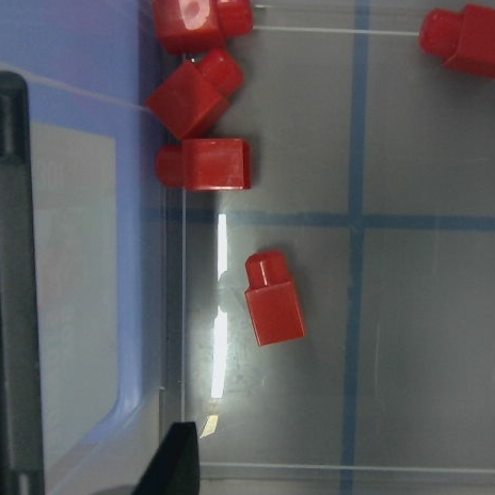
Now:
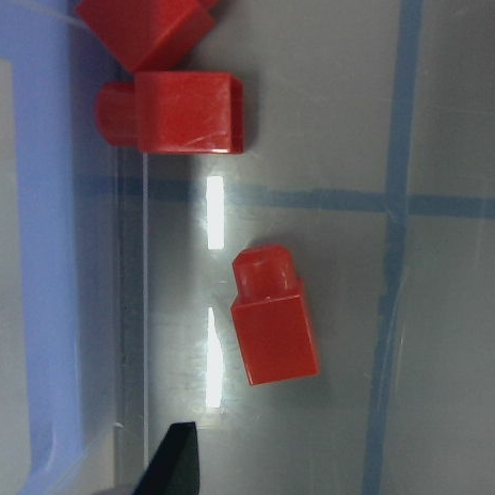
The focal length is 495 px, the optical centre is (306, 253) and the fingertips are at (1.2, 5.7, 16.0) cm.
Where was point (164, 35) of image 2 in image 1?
[200, 116]
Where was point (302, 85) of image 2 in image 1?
[288, 143]
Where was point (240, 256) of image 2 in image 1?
[250, 258]
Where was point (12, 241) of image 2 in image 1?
[112, 247]
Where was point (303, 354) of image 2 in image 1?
[294, 323]
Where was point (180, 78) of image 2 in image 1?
[211, 142]
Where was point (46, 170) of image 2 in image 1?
[128, 203]
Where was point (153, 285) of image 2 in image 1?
[188, 283]
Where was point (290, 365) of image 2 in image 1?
[286, 330]
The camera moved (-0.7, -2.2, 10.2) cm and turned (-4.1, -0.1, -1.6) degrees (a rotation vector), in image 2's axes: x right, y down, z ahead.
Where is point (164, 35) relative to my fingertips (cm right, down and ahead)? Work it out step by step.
In image 1: (200, 116)
Lens distortion: small
Corrected for the turn = (200, 116) rotated by (4.1, 0.1, 1.6) degrees = (203, 74)
Shift in x = 203 − 164 = 39 px
Pixels from centre = 203 − 306 = -103 px
Depth = (focal length × move right − pixels from centre × move ahead) / shift = (495 × (-0.7) − (-103) × 10.2) / 39 = (-346.5 − (-1050.6)) / 39 = 704.1 / 39 = 18.1 cm
Right of the camera = (x − centre x) × depth / focal length = (164 − 306) × 18.1 / 495 = -5.2 cm
Down from the camera = (y − centre y) × depth / focal length = (35 − 253) × 18.1 / 495 = -8.0 cm
From the fingertips = (right, down, depth) − fingertips = (-5.2, -8.0, 18.1) − (1.2, 5.7, 16.0) = (-6.4, -13.7, 2.1) cm
If I closed now, would that point be between the fingertips? no
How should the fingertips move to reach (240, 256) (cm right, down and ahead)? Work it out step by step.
In image 1: (250, 258)
Lens distortion: small
Corrected for the turn = (250, 258) rotated by (4.1, 0.1, 1.6) degrees = (251, 221)
Shift in y = 221 − 256 = -35 px
Pixels from centre = 221 − 253 = -32 px
Depth = (focal length × move down − pixels from centre × move ahead) / shift = (495 × (-2.2) − (-32) × 10.2) / (-35) = (-1089 − (-326.4)) / (-35) = -762.6 / (-35) = 21.8 cm
Right of the camera = (x − centre x) × depth / focal length = (240 − 306) × 21.8 / 495 = -2.9 cm
Down from the camera = (y − centre y) × depth / focal length = (256 − 253) × 21.8 / 495 = 0.1 cm
From the fingertips = (right, down, depth) − fingertips = (-2.9, 0.1, 21.8) − (1.2, 5.7, 16.0) = (-4.1, -5.6, 5.8) cm
If I closed now, would that point be between the fingertips? no
